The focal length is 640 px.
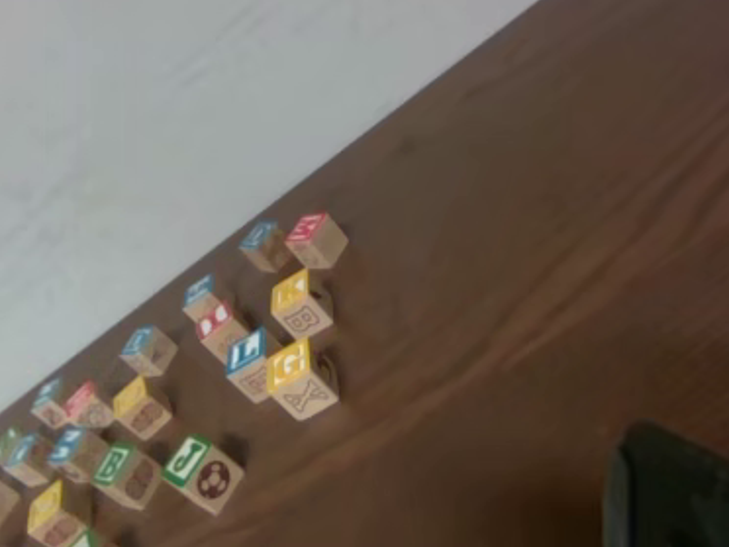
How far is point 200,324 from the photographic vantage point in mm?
456

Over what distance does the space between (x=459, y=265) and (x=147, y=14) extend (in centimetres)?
33.7

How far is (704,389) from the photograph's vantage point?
0.26 metres

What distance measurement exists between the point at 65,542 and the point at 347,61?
0.44 metres

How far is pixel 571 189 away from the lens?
38.2 centimetres

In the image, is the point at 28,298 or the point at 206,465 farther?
the point at 28,298

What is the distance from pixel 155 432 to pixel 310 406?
5.83 inches

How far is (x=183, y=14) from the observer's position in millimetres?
513

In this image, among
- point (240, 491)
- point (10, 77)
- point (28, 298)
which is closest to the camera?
point (240, 491)

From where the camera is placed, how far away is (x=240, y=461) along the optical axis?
0.37 metres

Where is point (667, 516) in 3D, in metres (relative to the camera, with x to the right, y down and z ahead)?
(0.039, 0.032, 0.089)

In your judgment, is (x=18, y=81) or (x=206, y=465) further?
(x=18, y=81)

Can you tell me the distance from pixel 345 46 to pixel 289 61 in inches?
2.03

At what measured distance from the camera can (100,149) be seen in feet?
1.80

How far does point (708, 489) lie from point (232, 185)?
0.55m

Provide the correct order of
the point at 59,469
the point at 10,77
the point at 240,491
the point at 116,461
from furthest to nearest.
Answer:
the point at 10,77 > the point at 59,469 > the point at 116,461 > the point at 240,491

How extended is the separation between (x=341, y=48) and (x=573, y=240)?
303mm

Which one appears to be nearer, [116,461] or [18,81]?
[116,461]

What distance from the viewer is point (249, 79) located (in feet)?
1.81

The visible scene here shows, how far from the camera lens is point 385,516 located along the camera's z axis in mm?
292

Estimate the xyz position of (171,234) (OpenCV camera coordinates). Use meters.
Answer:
(-0.190, -0.039, 0.606)

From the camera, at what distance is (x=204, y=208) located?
1.971 ft

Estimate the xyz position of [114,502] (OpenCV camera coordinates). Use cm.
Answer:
(-16.9, 15.6, 41.2)
